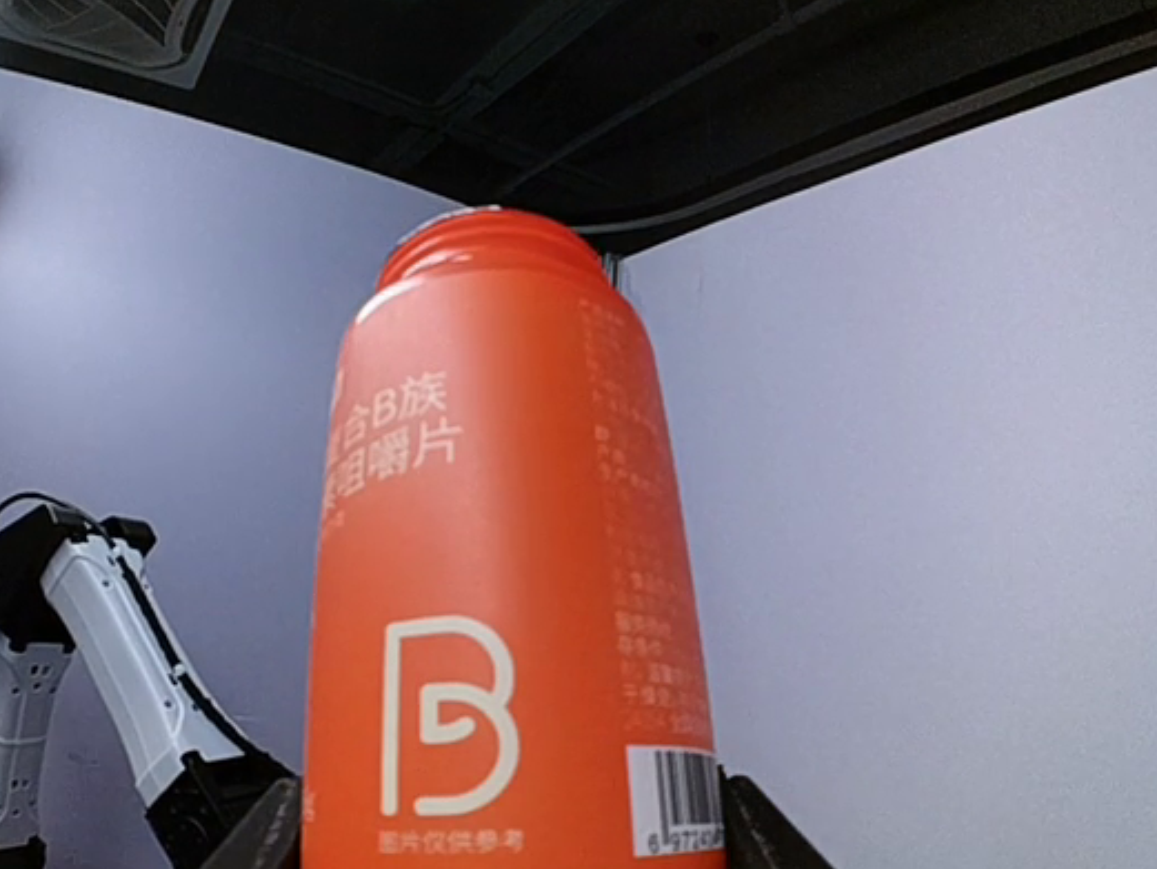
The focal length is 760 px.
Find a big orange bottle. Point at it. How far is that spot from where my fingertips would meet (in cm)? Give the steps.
Where the fingertips would meet: at (513, 818), depth ≈ 9.2 cm
Big orange bottle: at (514, 787), depth ≈ 6.5 cm
Ahead = object depth − fingertip depth = 6.5 − 9.2 = -2.7 cm
Right of the fingertips ≈ 0.0 cm
Down from the fingertips ≈ -2.0 cm
Total distance = √(ahead² + right² + down²) = √((-2.7)² + 0.0² + (-2.0)²) = 3.4 cm
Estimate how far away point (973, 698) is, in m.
0.582
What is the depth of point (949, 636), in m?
0.622
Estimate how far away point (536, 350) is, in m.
0.094
